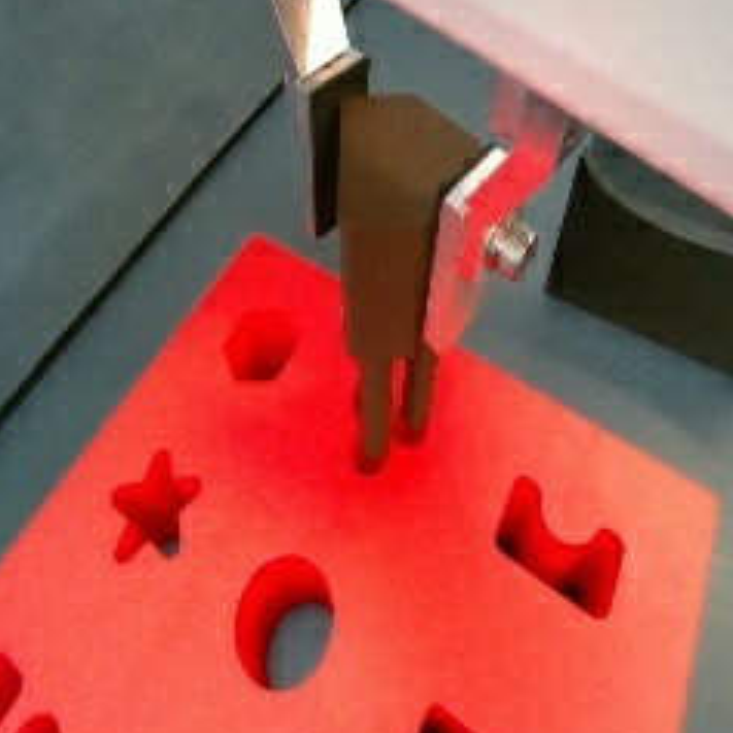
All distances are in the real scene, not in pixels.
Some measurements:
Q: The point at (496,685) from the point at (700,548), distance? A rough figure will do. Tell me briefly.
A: Looks like 0.08 m.
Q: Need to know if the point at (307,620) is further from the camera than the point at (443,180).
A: yes
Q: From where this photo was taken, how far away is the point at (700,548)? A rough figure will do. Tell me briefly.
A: About 0.17 m.
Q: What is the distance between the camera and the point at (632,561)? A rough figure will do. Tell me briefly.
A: About 0.17 m.
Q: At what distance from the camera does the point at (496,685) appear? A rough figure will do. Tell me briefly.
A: 0.16 m from the camera.
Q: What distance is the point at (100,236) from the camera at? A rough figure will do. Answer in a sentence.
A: It's 0.31 m away.
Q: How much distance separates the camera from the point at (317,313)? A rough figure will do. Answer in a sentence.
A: I'd estimate 0.23 m.
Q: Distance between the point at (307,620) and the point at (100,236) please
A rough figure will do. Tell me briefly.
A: 0.23 m
